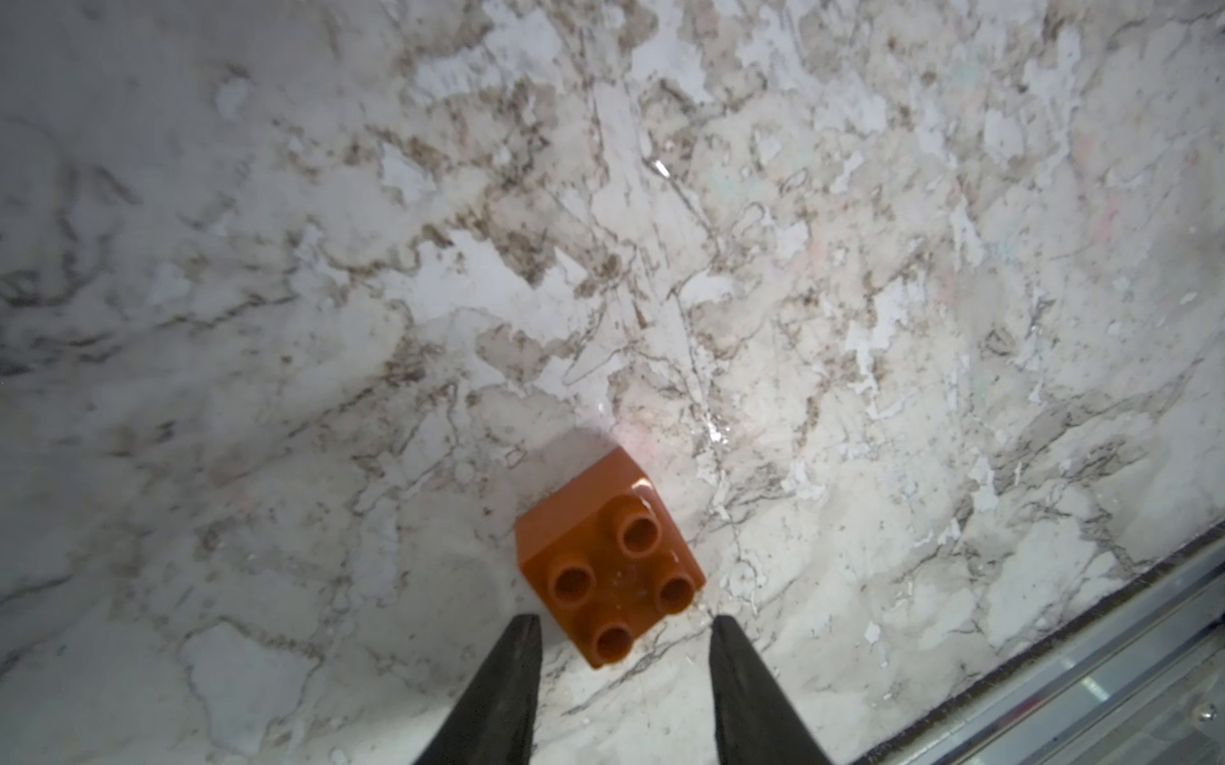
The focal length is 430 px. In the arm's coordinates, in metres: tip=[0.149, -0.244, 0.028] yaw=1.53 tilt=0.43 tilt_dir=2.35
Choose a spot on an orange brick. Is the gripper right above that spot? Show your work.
Orange brick: pixel (611, 561)
Spot straight below the gripper: (618, 633)
Error right in the image ≈ -0.002 m
Error up in the image ≈ 0.016 m
Image right, in the arm's axes = (cos(yaw), sin(yaw)) = (cos(1.53), sin(1.53)) = (0.041, 0.999)
Image up, in the arm's axes = (-sin(yaw), cos(yaw)) = (-0.999, 0.041)
Move = error right × image right + error up × image up = -0.002 × (0.041, 0.999) + 0.016 × (-0.999, 0.041) = (-0.016, -0.001) m
New position = tip + move = (0.149, -0.244) + (-0.016, -0.001) = (0.133, -0.245) m
Length of the move = √((-0.016)² + (-0.001)²) = 0.016 m
Lined up (within 0.02 m)? 0.016 < 0.02, so yes
